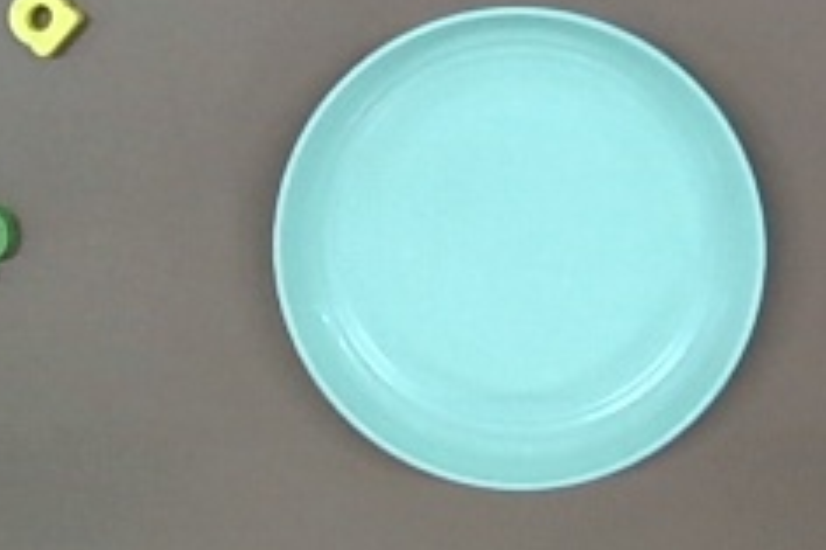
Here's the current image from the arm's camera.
The round pale mint-green shallow plate width? Answer: It's about 199 millimeters across.
